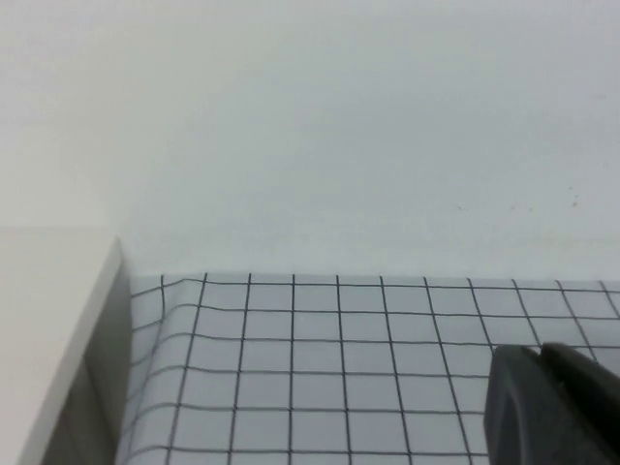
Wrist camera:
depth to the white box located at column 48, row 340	51.1 centimeters
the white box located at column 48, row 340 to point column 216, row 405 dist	15.5 centimeters
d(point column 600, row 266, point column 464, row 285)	15.4 centimeters
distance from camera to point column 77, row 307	54.6 centimeters
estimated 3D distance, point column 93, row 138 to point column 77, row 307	16.3 centimeters
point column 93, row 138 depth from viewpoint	57.4 centimeters
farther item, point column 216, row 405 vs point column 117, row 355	point column 117, row 355
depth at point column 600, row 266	68.3 centimeters
